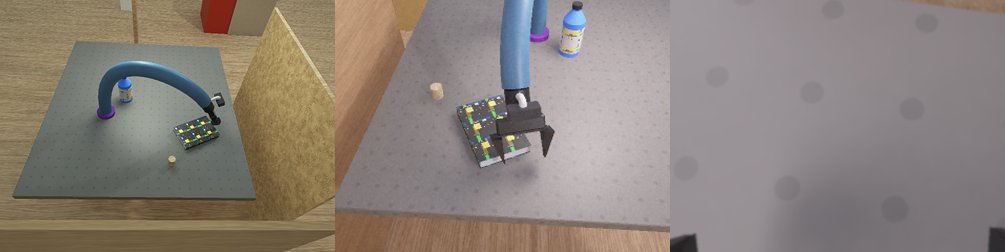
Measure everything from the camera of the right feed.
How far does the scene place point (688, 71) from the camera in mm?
187

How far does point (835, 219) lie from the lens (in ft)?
0.511

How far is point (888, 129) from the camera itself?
170mm

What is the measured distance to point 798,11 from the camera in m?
0.196

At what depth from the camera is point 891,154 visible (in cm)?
16.5

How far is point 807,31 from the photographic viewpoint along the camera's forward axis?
0.191 meters

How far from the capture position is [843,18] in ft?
0.633

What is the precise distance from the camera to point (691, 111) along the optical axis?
0.586ft
